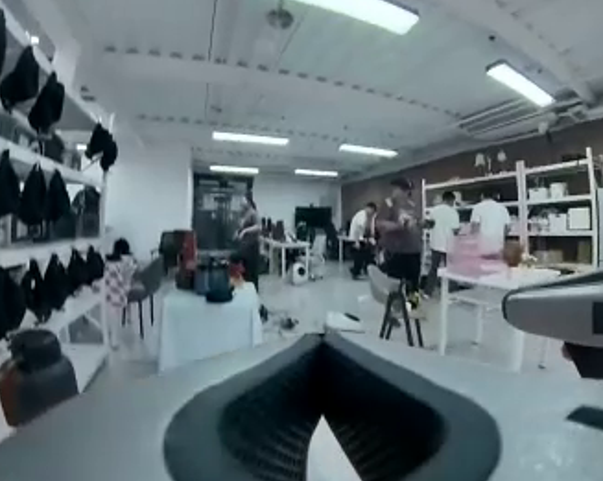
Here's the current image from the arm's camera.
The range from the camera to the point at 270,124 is 4.71 meters.
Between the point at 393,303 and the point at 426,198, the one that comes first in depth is the point at 393,303.
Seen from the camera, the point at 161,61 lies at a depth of 2.57 meters.
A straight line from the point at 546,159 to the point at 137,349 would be 5.41 meters long.
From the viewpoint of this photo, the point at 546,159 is 2.97 meters away.
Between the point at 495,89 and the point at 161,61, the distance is 4.29 meters.
